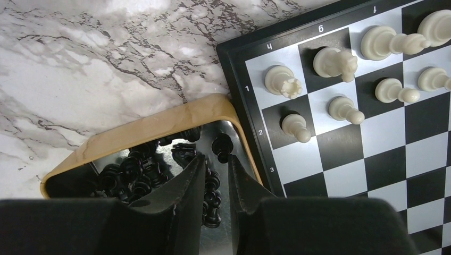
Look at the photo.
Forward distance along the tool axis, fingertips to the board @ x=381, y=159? Around 11 mm forward.
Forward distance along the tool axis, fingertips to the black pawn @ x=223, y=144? Around 18 mm forward.
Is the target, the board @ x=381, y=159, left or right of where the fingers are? Right for the board @ x=381, y=159.
